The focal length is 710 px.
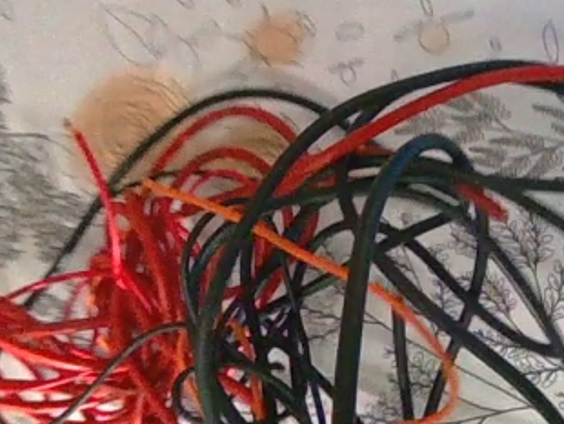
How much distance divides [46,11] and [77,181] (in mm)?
58

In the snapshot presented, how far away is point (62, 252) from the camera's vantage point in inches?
8.88

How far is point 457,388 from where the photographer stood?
199 millimetres

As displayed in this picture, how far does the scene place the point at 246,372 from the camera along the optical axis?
0.614 feet

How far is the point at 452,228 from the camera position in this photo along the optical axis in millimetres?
205

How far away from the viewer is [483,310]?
0.200m

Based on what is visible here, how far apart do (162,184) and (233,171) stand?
0.022m

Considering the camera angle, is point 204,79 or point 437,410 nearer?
point 437,410

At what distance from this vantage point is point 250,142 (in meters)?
0.219

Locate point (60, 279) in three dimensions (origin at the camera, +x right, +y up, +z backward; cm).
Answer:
(-6.7, -2.0, -22.1)

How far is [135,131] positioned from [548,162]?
12.6 cm

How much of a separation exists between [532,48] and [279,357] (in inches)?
4.64

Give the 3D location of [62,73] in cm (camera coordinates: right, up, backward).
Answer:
(-7.0, 4.5, -23.3)

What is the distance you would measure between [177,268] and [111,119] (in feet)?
0.200

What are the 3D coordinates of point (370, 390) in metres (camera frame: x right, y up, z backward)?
(0.026, -0.051, -0.205)

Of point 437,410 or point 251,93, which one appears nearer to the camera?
point 437,410

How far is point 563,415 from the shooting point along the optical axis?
0.195m

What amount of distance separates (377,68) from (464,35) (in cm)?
2.8

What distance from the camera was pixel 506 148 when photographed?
0.206 metres

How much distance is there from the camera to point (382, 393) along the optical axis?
8.02 inches

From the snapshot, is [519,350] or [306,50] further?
[306,50]
